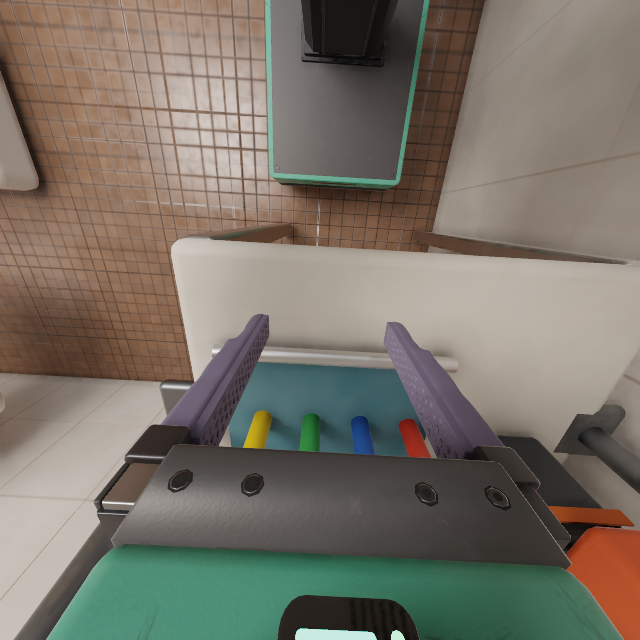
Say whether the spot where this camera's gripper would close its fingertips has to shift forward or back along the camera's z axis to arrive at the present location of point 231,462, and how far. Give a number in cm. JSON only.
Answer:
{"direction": "back", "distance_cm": 11.3}

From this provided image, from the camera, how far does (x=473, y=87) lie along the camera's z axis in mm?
768

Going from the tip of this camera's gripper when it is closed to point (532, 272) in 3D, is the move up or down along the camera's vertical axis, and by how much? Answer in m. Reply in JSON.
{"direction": "up", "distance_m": 0.060}

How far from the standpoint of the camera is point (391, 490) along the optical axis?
0.05 m

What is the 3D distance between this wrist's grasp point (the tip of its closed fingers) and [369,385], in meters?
0.18

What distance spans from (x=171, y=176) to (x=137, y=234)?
0.962 ft

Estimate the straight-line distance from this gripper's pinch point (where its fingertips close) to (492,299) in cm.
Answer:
23.0

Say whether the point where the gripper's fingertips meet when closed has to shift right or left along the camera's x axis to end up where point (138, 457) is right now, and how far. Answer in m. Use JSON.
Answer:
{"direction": "left", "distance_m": 0.053}

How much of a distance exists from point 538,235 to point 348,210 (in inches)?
25.21

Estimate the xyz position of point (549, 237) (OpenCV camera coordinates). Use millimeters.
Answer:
(461, -166, 480)

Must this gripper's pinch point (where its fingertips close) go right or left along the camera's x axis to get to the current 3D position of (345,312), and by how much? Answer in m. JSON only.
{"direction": "right", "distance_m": 0.026}

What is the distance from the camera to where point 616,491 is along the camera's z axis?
1.157 ft

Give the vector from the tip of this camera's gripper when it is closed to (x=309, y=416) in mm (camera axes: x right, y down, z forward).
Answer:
(-20, 130, 169)

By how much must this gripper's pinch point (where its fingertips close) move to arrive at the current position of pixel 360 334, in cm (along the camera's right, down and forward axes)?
(4.6, 1.2, 13.5)

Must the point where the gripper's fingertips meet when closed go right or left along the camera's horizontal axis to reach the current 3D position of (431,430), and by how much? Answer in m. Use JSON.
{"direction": "right", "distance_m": 0.039}

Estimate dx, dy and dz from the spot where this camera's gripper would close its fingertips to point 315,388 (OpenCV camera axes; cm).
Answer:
(-1.1, 8.7, 15.7)

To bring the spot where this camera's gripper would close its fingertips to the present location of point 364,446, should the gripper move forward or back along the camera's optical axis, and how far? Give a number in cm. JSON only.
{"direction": "forward", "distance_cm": 12.9}

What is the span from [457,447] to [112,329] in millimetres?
1570

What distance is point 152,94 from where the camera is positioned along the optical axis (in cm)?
83.8

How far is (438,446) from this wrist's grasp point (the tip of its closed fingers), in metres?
0.10
